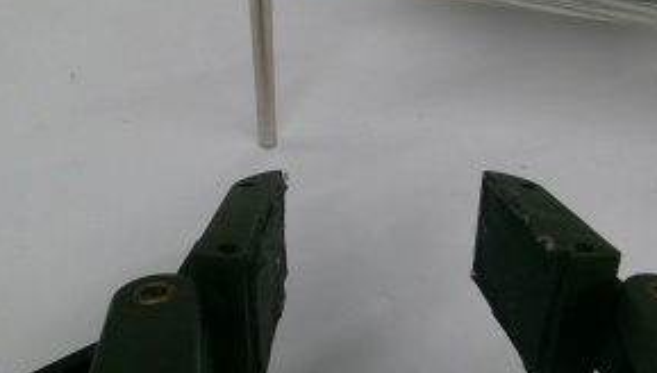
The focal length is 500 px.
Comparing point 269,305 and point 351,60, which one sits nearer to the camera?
point 269,305

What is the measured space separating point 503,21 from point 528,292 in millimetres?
171

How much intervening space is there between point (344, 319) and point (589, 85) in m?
0.145

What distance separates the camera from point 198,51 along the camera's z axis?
0.193m

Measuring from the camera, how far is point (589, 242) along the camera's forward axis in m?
0.075

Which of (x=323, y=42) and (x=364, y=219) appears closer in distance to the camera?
(x=364, y=219)

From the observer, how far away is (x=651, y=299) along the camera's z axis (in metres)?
0.067

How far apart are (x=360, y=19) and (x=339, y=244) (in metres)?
0.107

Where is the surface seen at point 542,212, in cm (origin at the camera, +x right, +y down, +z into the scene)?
(3.8, 0.5, 8.5)

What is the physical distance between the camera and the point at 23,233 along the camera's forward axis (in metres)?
0.145

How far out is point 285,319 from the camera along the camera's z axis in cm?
13.6

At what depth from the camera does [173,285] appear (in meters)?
0.073

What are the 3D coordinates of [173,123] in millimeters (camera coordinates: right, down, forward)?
(-53, -21, 172)

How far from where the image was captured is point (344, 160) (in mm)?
169

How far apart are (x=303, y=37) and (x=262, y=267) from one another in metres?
0.141

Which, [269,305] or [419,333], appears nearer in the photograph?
[269,305]

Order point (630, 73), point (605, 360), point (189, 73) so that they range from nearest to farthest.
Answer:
point (605, 360) → point (189, 73) → point (630, 73)

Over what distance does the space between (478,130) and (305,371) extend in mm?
107

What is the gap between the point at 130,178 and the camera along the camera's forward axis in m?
0.159

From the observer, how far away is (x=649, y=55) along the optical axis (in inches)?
8.49

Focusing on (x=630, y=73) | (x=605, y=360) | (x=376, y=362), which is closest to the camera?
(x=605, y=360)

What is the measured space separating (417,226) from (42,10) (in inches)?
6.53

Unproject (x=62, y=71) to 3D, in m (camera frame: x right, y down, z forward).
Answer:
(-0.094, -0.041, 0.182)
